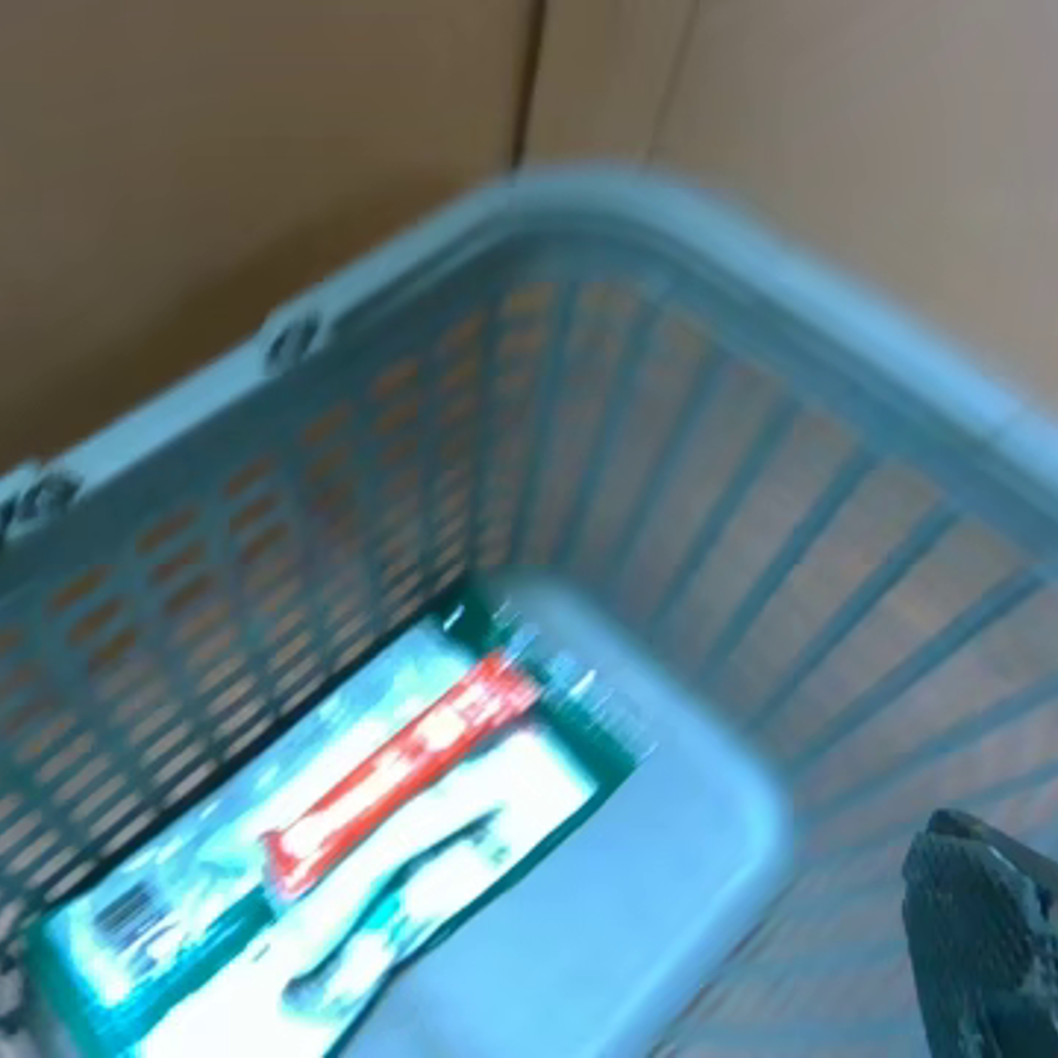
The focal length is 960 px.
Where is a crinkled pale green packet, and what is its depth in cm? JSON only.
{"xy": [186, 965], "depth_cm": 42.8}
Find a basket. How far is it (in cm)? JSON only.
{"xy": [583, 407], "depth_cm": 43.7}
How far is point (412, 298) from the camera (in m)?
0.34
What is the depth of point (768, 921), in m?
0.44
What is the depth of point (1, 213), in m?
0.34
